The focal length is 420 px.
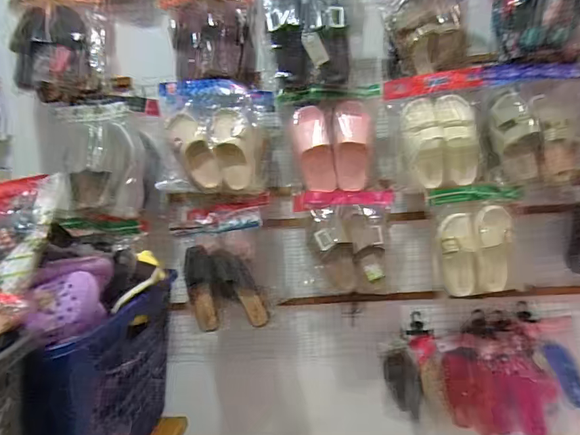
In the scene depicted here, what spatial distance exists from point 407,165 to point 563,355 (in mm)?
931

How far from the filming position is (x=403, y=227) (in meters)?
1.390

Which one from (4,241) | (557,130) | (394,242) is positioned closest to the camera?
(4,241)

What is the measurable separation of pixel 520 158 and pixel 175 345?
1.268 m

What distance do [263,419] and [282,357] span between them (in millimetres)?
238

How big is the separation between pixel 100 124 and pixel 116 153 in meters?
0.103

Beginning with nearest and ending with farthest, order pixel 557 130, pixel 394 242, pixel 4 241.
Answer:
1. pixel 4 241
2. pixel 557 130
3. pixel 394 242

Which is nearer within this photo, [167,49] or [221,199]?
[221,199]

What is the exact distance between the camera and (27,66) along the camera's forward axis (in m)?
1.249

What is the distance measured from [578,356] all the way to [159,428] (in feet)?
4.543

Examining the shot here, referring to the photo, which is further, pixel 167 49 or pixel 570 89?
pixel 167 49

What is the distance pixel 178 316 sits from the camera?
1.470 metres

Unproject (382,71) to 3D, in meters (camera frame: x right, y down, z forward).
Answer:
(0.304, -0.479, 1.350)

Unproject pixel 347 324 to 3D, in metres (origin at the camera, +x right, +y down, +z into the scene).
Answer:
(0.205, 0.377, 1.460)

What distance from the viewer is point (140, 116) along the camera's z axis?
121.0 centimetres

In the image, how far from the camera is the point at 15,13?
133.0 centimetres

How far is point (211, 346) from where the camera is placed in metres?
1.518

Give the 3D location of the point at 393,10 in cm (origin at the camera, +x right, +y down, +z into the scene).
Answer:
(31.5, -62.8, 124.8)

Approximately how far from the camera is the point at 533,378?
1.234m

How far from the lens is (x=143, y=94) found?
1.440 meters

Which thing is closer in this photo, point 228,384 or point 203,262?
point 203,262

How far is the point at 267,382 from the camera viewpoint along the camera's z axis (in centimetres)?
153.2

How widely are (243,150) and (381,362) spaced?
0.885 metres
